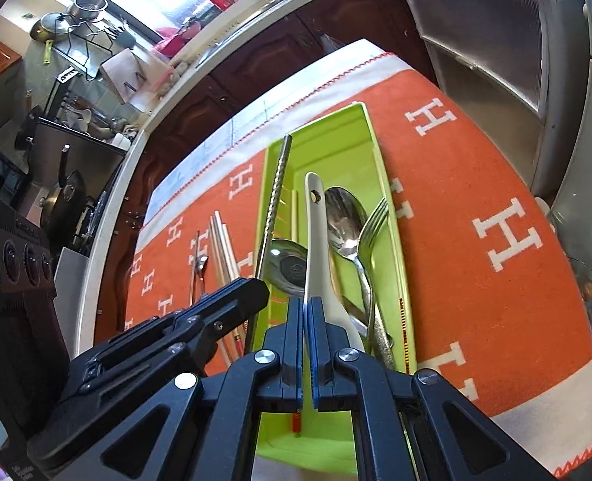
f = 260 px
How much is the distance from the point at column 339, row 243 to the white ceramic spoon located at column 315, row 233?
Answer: 74 millimeters
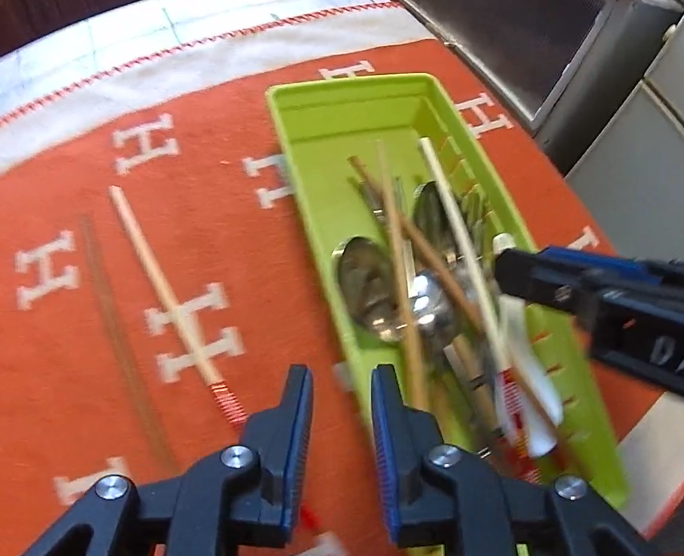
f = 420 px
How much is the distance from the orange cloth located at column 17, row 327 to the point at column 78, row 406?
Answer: 71 millimeters
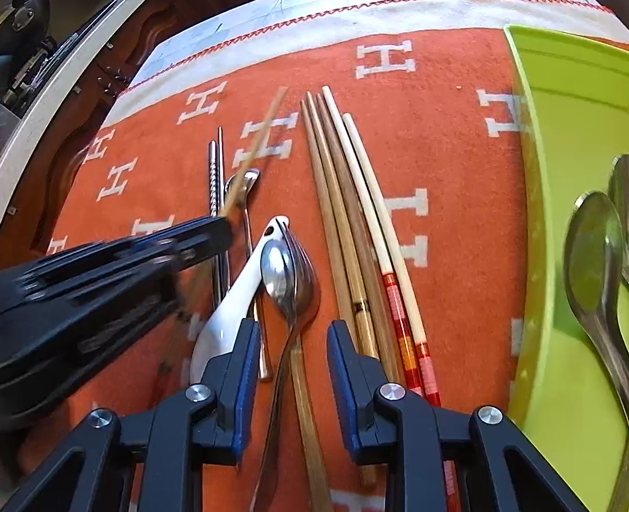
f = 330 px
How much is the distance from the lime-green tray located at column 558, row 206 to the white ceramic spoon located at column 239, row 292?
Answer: 176 millimeters
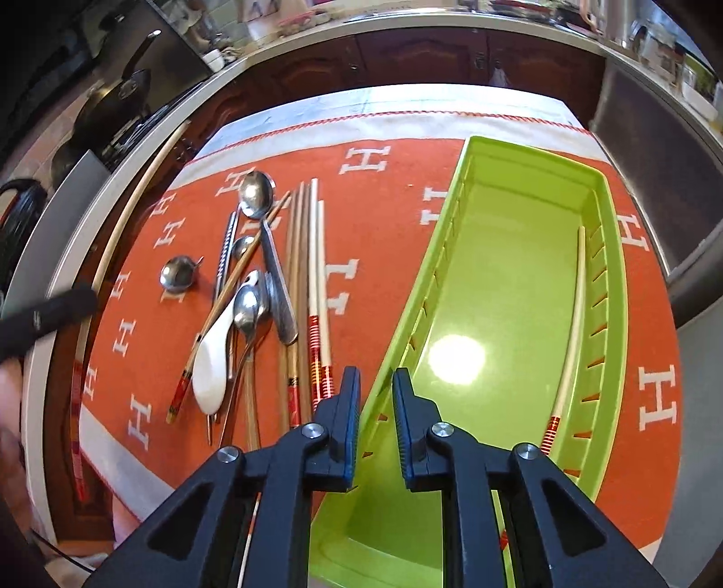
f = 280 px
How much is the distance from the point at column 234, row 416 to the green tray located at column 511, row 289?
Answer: 209 millimeters
